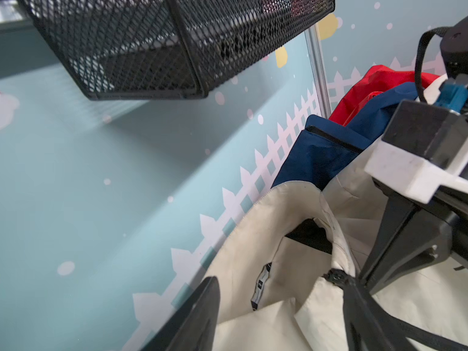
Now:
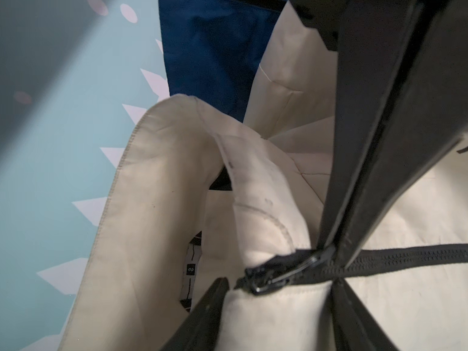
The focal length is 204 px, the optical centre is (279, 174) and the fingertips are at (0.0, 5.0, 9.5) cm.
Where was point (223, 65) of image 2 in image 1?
[313, 167]
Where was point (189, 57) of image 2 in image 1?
[299, 160]
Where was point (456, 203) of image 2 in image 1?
[456, 308]
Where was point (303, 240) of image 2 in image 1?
[352, 272]
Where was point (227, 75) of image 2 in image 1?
[312, 172]
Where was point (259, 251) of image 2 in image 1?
[338, 264]
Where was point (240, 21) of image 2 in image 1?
[332, 151]
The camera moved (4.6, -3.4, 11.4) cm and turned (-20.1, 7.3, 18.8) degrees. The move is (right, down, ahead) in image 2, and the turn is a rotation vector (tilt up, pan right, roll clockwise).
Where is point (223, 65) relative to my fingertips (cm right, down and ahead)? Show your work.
Match in image 1: (313, 167)
Lens distortion: small
With the camera's turn undone = (313, 167) rotated by (20.1, -7.3, -18.8) degrees = (272, 86)
Shift in x = 272 - 223 = 49 px
Pixels from centre = 272 - 279 = -7 px
Depth = (focal length * move right - pixels from centre * move ahead) / shift = (204 * 4.6 - (-7) * 11.4) / 49 = (938.4 - (-79.8)) / 49 = 1018.2 / 49 = 20.8 cm
Right of the camera ≈ -5.8 cm
Down from the camera ≈ -10.4 cm
From the fingertips = (right, down, depth) - fingertips = (-5.8, -10.4, 20.8) - (0.0, 5.0, 9.5) = (-5.8, -15.4, 11.3) cm
Is that point where the fingertips would close? no
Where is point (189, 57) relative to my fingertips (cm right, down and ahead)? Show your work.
Match in image 1: (299, 160)
Lens distortion: small
With the camera's turn undone = (299, 160) rotated by (20.1, -7.3, -18.8) degrees = (255, 82)
Shift in x = 255 - 189 = 66 px
Pixels from centre = 255 - 279 = -24 px
Depth = (focal length * move right - pixels from centre * move ahead) / shift = (204 * 4.6 - (-24) * 11.4) / 66 = (938.4 - (-273.6)) / 66 = 1212 / 66 = 18.4 cm
Right of the camera ≈ -8.1 cm
Down from the camera ≈ -10.0 cm
From the fingertips = (right, down, depth) - fingertips = (-8.1, -10.0, 18.4) - (0.0, 5.0, 9.5) = (-8.1, -15.0, 8.9) cm
Is that point where the fingertips would close? no
